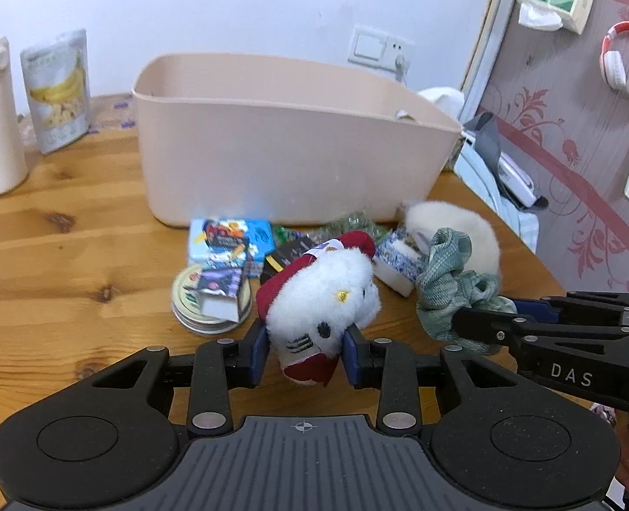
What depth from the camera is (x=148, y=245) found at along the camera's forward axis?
23.9 centimetres

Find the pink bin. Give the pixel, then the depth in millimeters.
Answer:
(289, 156), 223 millimeters

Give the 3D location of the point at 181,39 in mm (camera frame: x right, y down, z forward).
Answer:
(-246, -404, 467)

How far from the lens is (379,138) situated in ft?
0.756

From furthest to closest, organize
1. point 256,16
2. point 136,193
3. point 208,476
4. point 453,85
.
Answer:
point 453,85
point 256,16
point 136,193
point 208,476

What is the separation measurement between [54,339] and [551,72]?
0.988 metres

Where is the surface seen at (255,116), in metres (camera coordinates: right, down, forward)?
(-0.038, -0.089, 0.191)

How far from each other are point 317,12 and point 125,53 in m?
0.389

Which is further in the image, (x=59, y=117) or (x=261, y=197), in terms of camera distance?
(x=59, y=117)

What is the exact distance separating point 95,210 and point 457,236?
0.995ft

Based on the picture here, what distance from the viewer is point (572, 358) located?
100 mm

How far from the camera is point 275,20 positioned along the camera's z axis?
508 mm

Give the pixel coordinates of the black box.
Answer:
[291,254]

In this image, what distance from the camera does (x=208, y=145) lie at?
20.0 cm

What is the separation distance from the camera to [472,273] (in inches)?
7.43

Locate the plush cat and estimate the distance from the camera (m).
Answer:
[321, 301], 0.132 m

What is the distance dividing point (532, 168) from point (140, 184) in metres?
0.841

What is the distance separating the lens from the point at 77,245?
0.219 m

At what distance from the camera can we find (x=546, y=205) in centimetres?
56.8
